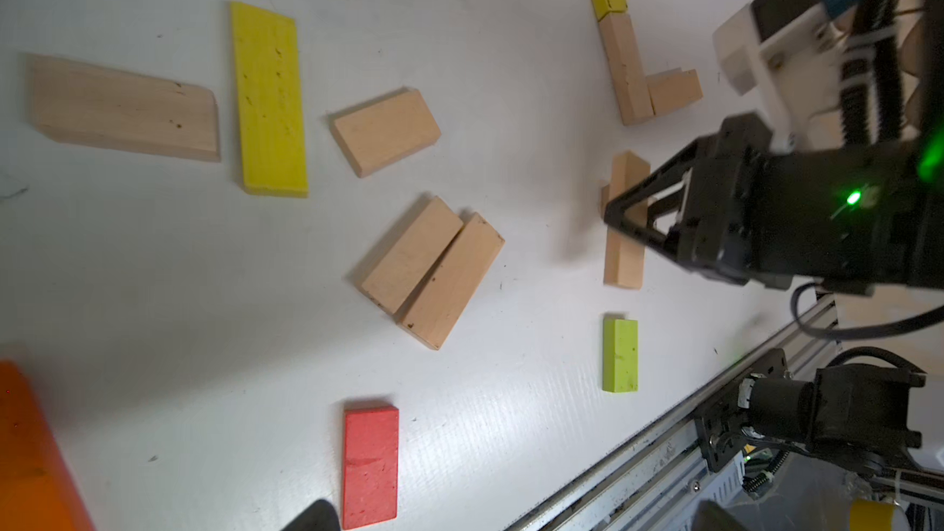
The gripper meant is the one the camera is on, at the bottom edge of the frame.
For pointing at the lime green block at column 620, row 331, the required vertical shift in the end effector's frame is down.
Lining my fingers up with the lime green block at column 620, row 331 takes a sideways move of 91 mm right.
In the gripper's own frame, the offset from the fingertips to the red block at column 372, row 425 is 82 mm left, 58 mm down and 95 mm forward.
